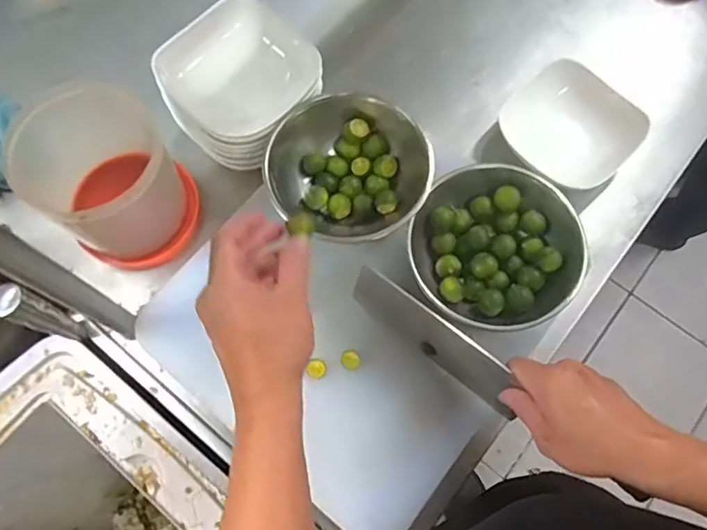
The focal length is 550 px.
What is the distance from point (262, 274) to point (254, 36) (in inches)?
11.44

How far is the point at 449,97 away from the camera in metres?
0.725

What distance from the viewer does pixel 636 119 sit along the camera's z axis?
2.138 ft

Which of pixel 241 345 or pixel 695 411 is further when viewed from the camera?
pixel 695 411

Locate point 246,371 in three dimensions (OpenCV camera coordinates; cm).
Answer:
(-7.5, 7.5, 39.0)

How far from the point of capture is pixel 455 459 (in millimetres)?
551

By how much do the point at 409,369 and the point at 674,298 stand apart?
54.14 inches

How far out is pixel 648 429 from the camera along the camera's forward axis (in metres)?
0.419

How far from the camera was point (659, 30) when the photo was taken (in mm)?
761

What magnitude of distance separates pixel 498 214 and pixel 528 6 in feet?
1.242

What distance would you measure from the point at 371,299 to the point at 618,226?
313 millimetres

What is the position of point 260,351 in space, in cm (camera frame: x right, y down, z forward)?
(-6.6, 6.2, 39.3)

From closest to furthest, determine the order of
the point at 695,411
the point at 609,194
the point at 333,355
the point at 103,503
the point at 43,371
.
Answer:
the point at 333,355 < the point at 609,194 < the point at 43,371 < the point at 103,503 < the point at 695,411

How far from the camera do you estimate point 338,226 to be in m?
0.613

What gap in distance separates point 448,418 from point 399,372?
0.067m

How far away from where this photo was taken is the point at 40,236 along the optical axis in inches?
27.34

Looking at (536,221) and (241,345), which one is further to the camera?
(536,221)

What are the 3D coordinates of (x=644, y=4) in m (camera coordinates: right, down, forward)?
(0.402, -0.361, 0.764)

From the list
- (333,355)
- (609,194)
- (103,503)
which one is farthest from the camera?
(103,503)

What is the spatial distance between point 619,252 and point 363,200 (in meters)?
0.309

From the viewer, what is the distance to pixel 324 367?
0.560 m

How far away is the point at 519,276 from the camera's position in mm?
567

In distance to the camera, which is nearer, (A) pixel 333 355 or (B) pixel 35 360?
(A) pixel 333 355
